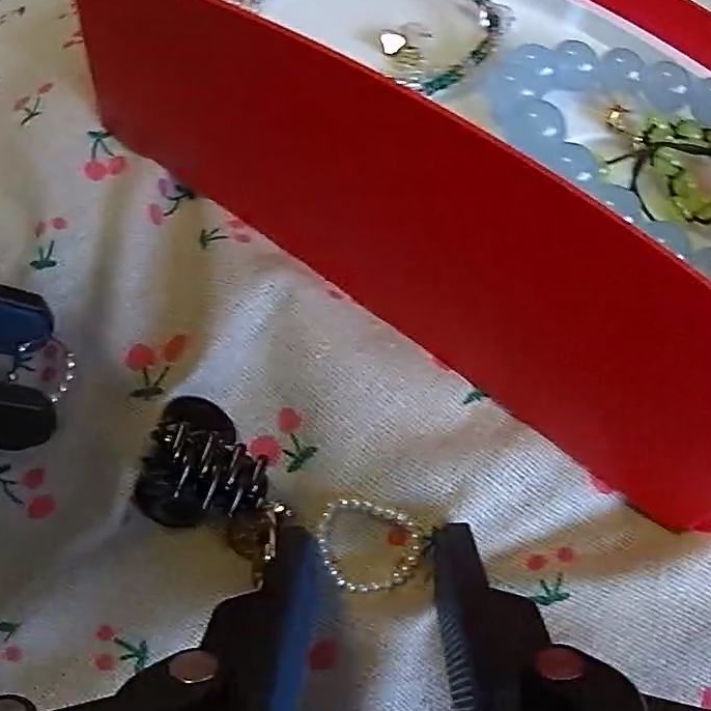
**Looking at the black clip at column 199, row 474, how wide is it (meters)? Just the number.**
0.023

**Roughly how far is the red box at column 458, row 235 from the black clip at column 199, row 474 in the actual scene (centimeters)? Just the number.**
6.0

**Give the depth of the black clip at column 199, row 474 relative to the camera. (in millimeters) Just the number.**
109

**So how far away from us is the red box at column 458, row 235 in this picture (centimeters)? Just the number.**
10.1

